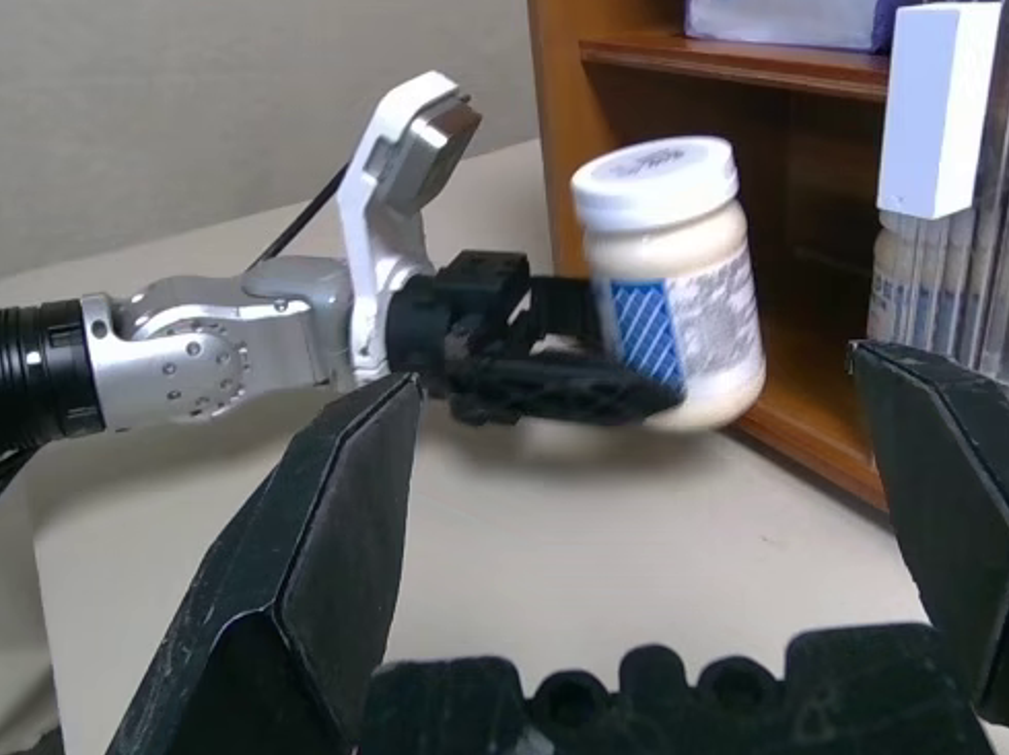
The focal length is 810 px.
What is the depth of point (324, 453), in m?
0.083
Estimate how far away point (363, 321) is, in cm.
30.7
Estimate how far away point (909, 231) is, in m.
0.259
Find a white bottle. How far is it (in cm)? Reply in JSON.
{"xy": [659, 212], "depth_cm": 25.4}
